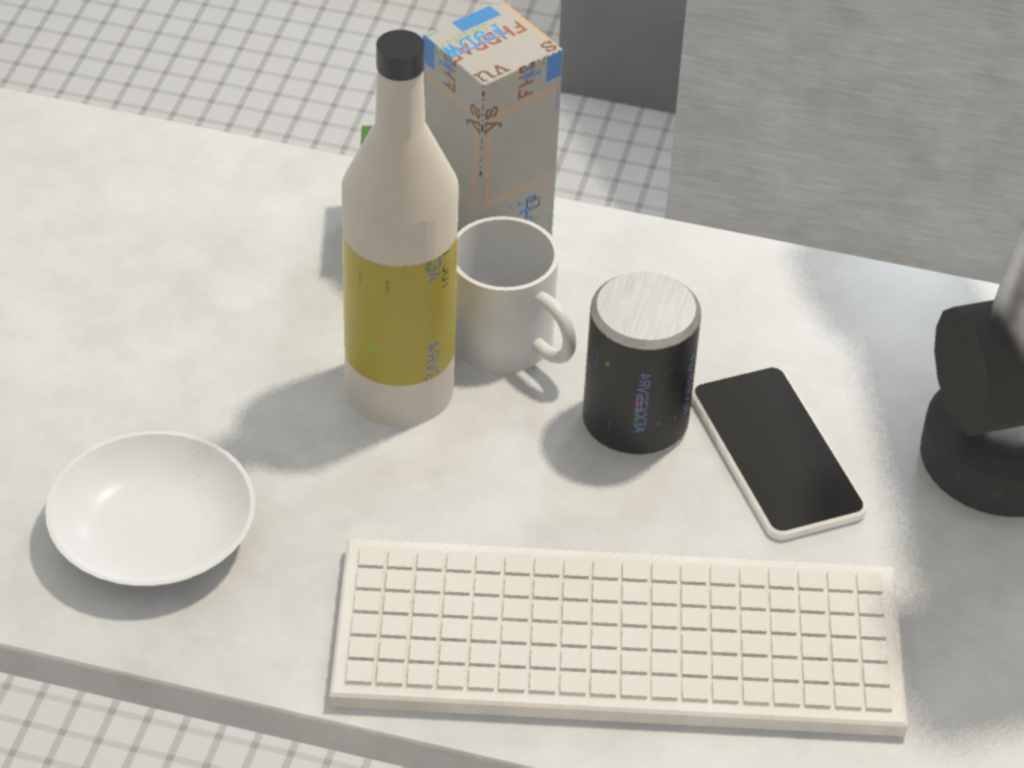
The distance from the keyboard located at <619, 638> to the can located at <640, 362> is 19 cm.
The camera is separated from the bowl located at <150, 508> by 171 cm.
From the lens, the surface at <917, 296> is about 188 cm away.
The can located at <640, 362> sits 169 cm from the camera.
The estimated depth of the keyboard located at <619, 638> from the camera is 163 cm.
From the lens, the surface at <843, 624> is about 164 cm away.
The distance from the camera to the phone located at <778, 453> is 176 cm.
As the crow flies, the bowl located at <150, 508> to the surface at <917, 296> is 58 cm.
